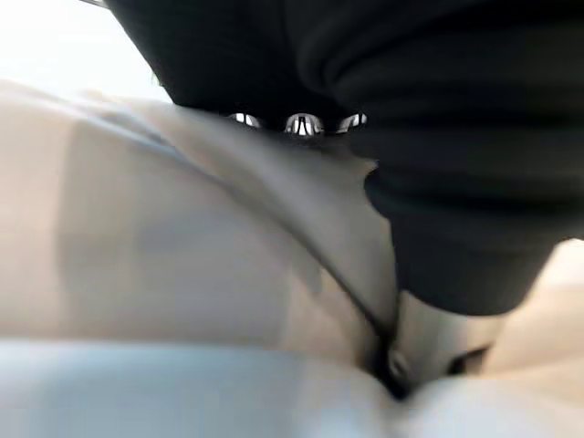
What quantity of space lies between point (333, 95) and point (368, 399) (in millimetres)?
79

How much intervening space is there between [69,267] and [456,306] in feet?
0.35

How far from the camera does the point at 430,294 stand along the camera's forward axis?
0.07 m

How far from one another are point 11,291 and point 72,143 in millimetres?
50

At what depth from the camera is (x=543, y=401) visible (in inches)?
2.62

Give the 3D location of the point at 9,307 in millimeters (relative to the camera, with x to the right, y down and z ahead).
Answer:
(-81, 23, 76)

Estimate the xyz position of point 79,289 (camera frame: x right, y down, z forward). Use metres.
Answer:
(-0.063, 0.018, 0.079)

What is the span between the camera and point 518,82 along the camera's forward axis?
0.04 metres

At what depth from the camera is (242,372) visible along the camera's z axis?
2.76 inches

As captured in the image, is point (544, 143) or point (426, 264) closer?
point (544, 143)

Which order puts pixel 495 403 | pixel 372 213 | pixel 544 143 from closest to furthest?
1. pixel 544 143
2. pixel 495 403
3. pixel 372 213

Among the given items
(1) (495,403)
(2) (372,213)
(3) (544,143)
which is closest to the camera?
(3) (544,143)

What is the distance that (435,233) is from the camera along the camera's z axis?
0.197 ft

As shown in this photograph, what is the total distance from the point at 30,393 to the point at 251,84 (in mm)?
94

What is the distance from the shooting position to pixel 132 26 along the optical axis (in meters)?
0.07

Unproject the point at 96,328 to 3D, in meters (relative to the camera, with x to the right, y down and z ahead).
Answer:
(-0.056, 0.028, 0.077)

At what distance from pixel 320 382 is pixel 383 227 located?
0.05 m

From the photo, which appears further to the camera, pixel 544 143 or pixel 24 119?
pixel 24 119

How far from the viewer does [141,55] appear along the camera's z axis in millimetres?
75

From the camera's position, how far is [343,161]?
0.10 meters

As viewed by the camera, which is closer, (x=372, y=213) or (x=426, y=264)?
(x=426, y=264)

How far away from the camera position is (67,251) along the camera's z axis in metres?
0.08

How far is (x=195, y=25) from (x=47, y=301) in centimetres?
8.4
